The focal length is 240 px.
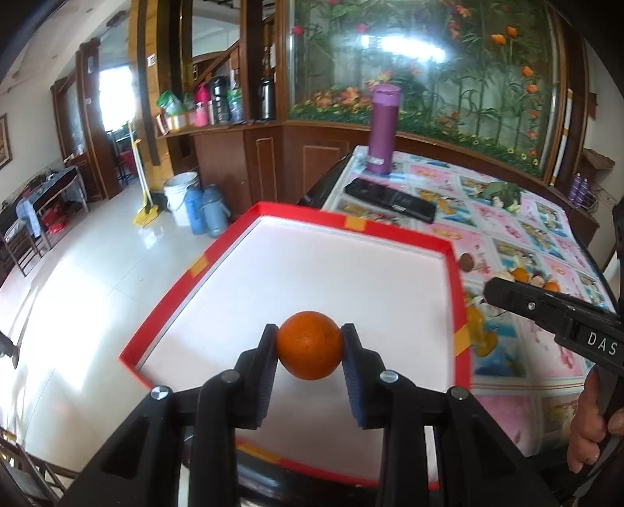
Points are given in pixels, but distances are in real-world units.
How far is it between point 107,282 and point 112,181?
2.14 m

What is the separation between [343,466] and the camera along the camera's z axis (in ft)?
0.38

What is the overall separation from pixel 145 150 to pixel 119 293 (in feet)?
4.18

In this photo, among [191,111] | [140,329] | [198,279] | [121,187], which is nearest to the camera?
[140,329]

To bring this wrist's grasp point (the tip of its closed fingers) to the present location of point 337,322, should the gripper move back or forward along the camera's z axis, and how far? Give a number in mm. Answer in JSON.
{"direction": "forward", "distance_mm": 74}

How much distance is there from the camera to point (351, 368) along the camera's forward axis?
8.9cm

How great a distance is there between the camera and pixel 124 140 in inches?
94.29

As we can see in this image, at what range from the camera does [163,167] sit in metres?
1.65

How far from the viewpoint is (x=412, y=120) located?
111.0 centimetres

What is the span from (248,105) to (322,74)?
503 millimetres

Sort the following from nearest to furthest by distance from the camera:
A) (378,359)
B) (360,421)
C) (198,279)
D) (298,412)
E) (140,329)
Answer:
(360,421)
(378,359)
(298,412)
(140,329)
(198,279)

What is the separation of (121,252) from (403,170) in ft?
6.64

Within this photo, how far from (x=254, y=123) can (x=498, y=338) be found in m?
1.57

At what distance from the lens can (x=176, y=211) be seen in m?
1.64

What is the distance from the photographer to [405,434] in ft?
0.16

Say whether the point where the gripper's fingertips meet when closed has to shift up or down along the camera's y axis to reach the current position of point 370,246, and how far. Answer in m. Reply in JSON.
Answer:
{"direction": "up", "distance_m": 0.062}

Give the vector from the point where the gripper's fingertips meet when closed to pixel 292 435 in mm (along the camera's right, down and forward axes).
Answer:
(-10, 78, 3)

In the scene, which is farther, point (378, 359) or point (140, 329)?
point (140, 329)

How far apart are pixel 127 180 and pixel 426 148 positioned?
12.460ft

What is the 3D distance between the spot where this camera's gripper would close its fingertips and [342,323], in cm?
8.0

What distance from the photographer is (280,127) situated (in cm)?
128.9

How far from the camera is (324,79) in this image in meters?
1.09

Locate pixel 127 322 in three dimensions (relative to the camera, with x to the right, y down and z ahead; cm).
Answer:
(-103.8, 30.6, 106.5)

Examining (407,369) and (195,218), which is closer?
(407,369)

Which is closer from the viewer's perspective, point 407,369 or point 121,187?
point 407,369

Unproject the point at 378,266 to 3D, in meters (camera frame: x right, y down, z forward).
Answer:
(0.078, -0.003, 0.260)

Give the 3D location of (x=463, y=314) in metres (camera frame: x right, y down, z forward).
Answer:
(0.137, 0.041, 0.178)
